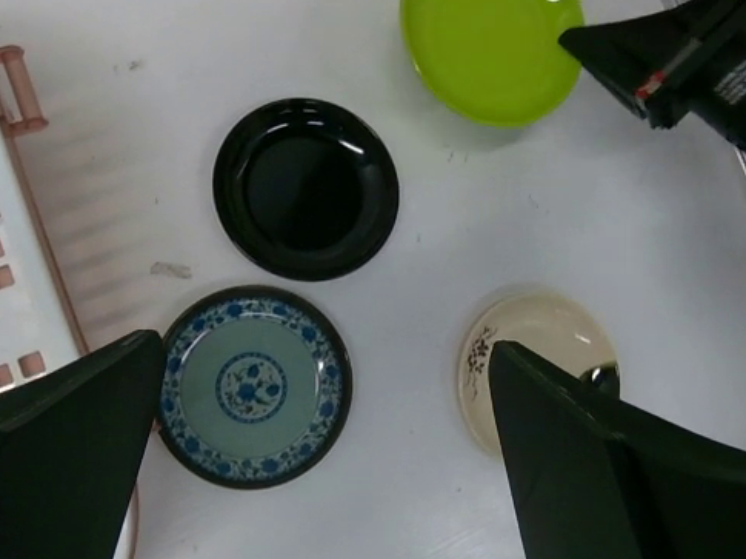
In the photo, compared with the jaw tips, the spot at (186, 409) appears lower.
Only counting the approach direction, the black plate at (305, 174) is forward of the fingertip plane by 11.7 inches.
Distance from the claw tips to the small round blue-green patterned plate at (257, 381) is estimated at 12.9 inches.
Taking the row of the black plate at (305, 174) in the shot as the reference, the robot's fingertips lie below it.
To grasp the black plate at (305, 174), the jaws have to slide left.
